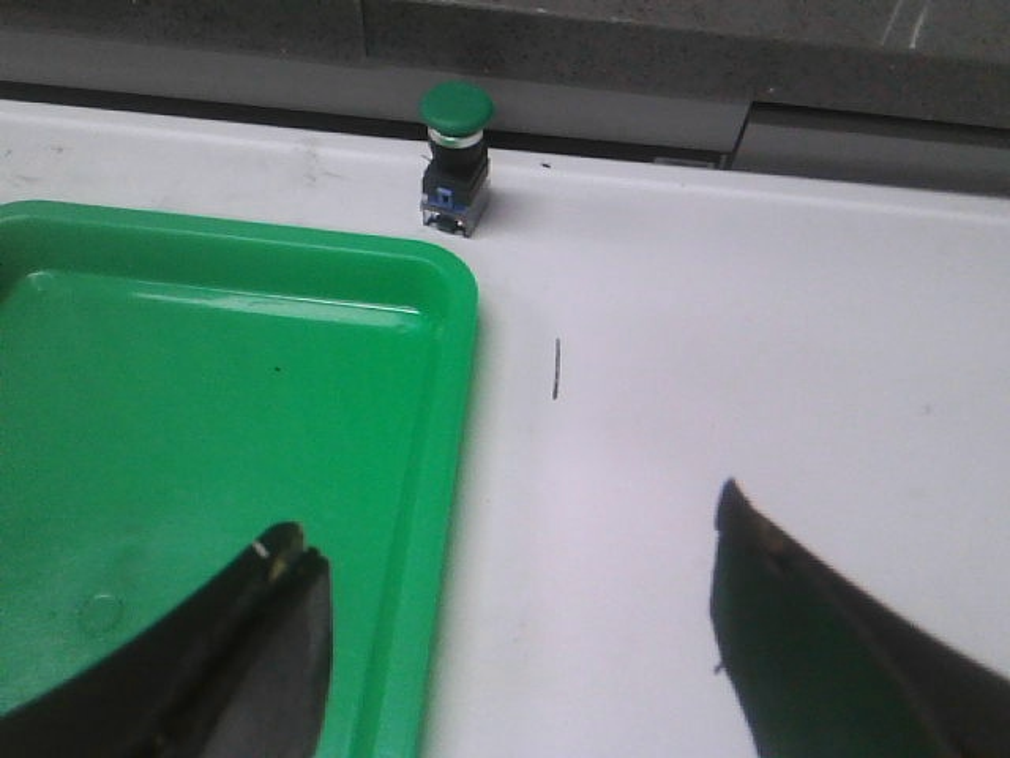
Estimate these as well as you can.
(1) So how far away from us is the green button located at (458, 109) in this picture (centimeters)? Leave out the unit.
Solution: 39.4
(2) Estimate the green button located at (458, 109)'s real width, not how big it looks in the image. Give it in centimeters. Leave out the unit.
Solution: 3.7
